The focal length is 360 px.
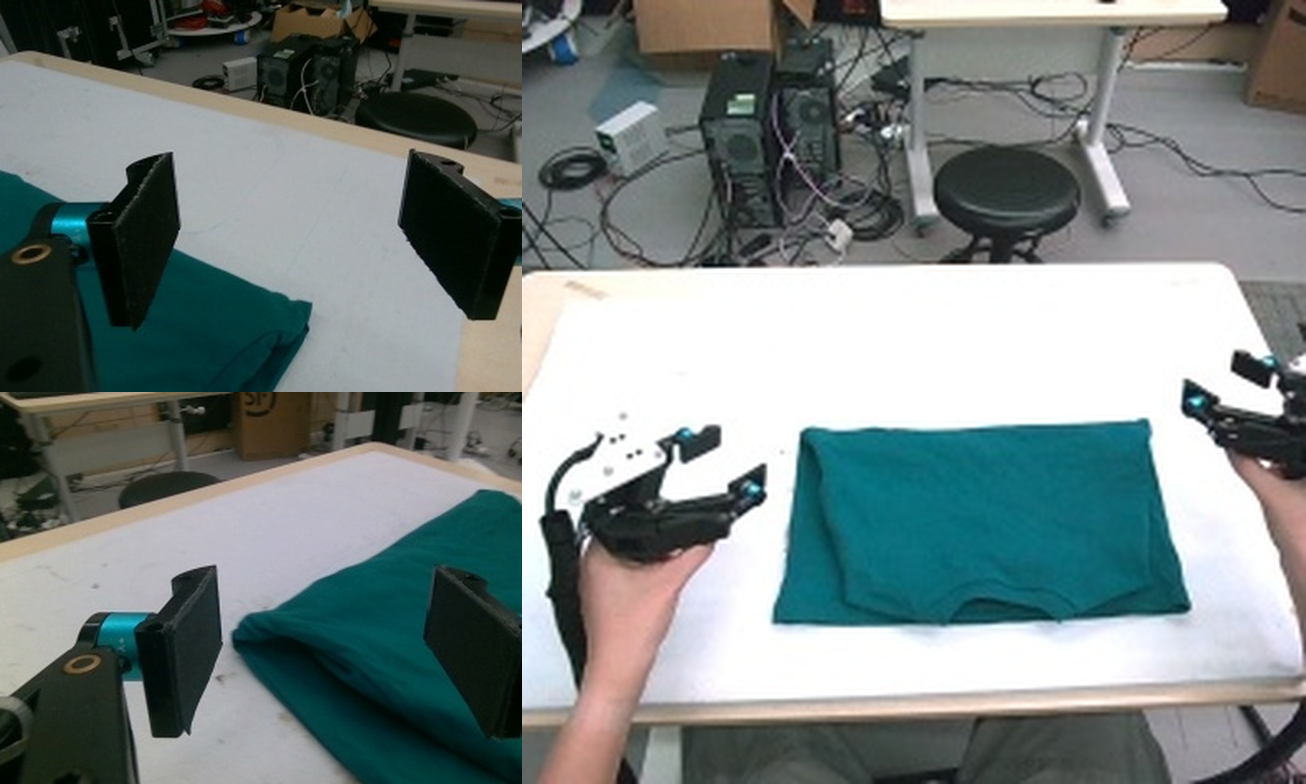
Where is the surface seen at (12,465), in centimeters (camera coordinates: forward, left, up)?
(236.1, 154.0, 76.2)

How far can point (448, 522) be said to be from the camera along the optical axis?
0.384 m

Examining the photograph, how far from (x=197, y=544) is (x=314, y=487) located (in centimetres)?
20.6

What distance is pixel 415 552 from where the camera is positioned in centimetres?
34.1

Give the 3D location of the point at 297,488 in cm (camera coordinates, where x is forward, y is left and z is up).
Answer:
(49.2, -5.2, 13.7)

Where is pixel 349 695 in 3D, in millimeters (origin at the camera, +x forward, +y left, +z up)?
(216, -54, -66)

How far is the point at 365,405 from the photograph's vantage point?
7.445ft

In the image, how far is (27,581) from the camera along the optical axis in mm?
335

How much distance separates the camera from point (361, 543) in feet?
1.221

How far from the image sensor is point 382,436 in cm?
140.2

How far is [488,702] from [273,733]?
15.1 cm

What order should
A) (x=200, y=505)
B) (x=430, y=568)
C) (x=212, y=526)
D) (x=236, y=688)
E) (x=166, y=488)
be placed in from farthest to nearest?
(x=166, y=488) > (x=200, y=505) > (x=212, y=526) > (x=430, y=568) > (x=236, y=688)

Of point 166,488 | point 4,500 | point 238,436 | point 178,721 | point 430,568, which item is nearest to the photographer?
point 178,721

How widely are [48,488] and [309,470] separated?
6.537 feet

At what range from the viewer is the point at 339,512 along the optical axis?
0.432 meters

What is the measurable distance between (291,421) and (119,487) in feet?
4.097

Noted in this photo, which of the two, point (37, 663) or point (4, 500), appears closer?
point (37, 663)

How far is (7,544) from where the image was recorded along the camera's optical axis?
0.397 metres

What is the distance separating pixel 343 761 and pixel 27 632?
0.245 m

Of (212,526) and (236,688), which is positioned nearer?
(236,688)

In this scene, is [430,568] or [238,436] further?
[238,436]

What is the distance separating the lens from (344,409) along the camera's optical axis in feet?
7.227

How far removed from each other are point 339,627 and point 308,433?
2.664 meters
